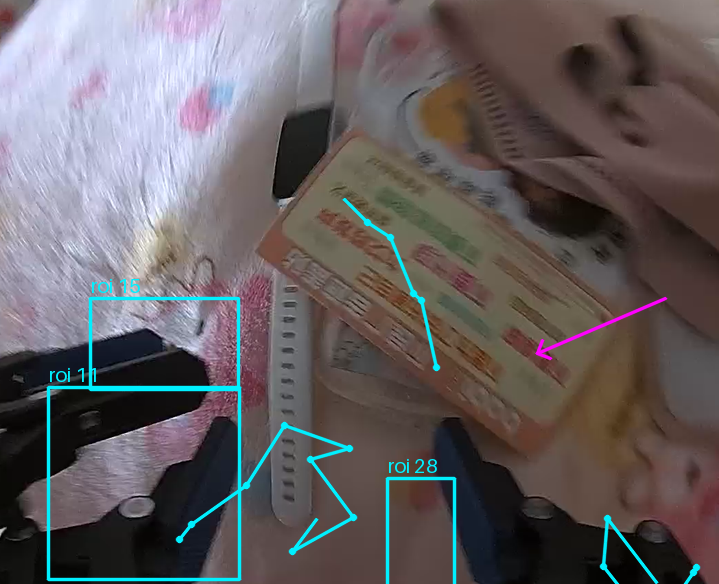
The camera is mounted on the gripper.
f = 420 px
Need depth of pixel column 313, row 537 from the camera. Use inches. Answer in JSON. {"value_in": 4.2}
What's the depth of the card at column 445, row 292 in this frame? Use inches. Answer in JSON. {"value_in": 4.3}
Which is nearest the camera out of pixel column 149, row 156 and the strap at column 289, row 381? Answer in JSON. {"value": "strap at column 289, row 381"}
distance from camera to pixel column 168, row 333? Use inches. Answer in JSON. {"value_in": 5.2}
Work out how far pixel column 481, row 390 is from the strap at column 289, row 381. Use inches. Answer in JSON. {"value_in": 2.1}
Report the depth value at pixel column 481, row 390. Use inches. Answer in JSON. {"value_in": 4.0}
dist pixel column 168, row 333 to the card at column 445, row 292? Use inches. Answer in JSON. {"value_in": 3.6}
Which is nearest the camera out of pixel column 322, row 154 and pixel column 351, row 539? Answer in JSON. {"value": "pixel column 351, row 539"}
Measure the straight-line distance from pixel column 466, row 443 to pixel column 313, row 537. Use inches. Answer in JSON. {"value_in": 2.0}
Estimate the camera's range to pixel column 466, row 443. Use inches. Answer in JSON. {"value_in": 3.8}
